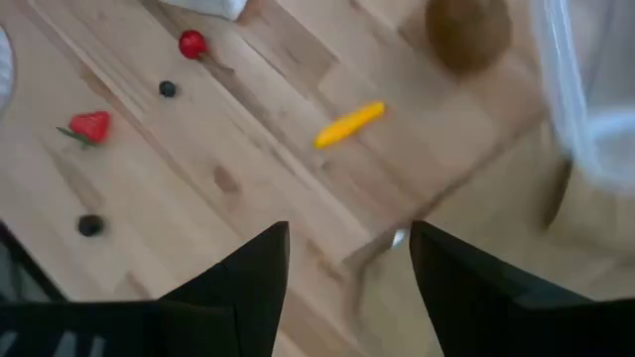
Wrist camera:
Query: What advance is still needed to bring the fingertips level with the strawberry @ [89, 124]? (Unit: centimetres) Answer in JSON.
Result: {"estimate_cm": 22.0}
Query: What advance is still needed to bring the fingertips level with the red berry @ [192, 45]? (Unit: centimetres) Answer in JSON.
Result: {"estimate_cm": 21.3}
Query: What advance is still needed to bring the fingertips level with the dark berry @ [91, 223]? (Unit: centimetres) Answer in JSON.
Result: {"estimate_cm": 20.5}
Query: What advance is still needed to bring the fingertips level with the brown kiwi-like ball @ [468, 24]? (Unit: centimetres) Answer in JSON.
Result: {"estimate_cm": 12.9}
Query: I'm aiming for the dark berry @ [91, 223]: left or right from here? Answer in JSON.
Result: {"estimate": "left"}
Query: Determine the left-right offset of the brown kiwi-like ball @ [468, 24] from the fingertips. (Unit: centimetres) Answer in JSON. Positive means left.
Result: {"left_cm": -8.2}
